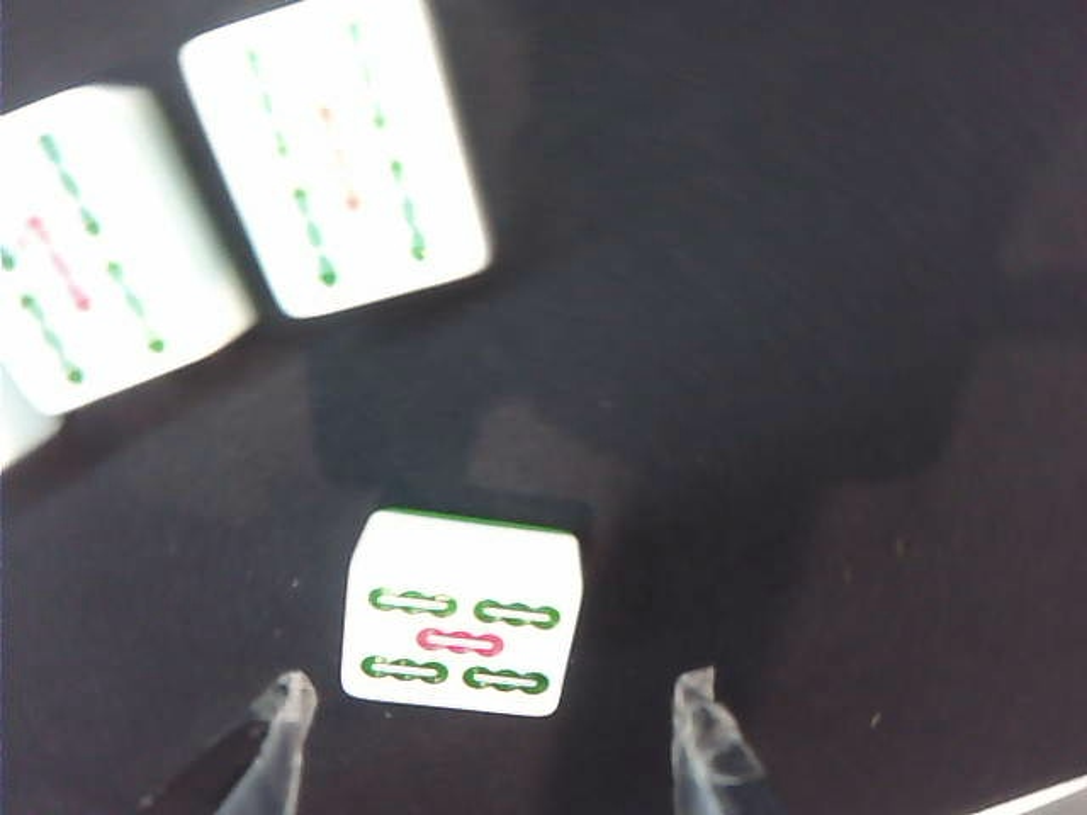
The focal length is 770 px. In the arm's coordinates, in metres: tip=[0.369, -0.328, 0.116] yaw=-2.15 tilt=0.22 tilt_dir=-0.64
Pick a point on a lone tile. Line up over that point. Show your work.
Lone tile: at (464, 612)
Spot straight below the gripper: (511, 491)
Offset right in the image ≈ -0.007 m
Offset up in the image ≈ -0.017 m
Image right, in the arm's axes = (cos(yaw), sin(yaw)) = (cos(-2.15), sin(-2.15)) = (-0.547, -0.837)
Image up, in the arm's axes = (-sin(yaw), cos(yaw)) = (0.837, -0.547)
Move = offset right * image right + offset up * image up = -0.007 * (-0.547, -0.837) + (-0.017) * (0.837, -0.547) = (-0.010, 0.015) m
New position = tip + move = (0.369, -0.328) + (-0.010, 0.015) = (0.359, -0.313) m
Distance to move = sqrt((-0.010)^2 + 0.015^2) = 0.018 m
Lined up already (within 0.02 m)? 0.018 < 0.02, so yes
